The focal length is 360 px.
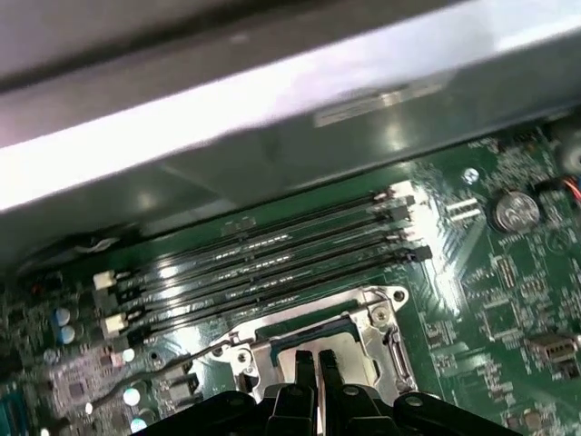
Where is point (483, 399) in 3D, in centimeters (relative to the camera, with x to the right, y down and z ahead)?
(9.6, 8.7, 17.5)

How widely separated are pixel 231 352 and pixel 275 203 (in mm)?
76

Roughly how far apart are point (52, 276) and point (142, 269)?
48mm

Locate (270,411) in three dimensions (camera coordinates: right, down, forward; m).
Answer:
(-0.006, 0.055, 0.105)

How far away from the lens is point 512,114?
0.15m

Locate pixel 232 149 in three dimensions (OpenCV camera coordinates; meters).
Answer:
(-0.014, -0.018, 0.087)

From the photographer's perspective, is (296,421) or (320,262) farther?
(320,262)

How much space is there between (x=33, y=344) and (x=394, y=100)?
0.670 ft

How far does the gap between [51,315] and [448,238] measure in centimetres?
20.4

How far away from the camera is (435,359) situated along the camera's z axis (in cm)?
17.7

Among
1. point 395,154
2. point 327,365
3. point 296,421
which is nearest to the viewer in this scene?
point 296,421

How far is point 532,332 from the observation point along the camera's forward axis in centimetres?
17.6

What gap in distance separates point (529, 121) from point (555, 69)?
0.286 feet

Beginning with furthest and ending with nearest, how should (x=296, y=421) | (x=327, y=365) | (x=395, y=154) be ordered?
(x=395, y=154) → (x=327, y=365) → (x=296, y=421)

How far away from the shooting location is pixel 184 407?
17.2 centimetres

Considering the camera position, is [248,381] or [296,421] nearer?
[296,421]

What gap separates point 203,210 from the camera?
0.17m

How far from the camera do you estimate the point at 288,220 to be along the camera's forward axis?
0.587 ft

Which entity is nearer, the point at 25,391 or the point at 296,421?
the point at 296,421

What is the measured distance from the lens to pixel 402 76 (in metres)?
0.07

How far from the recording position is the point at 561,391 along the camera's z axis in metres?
0.17

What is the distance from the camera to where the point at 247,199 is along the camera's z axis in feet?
0.55

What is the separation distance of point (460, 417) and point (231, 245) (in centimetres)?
11.9
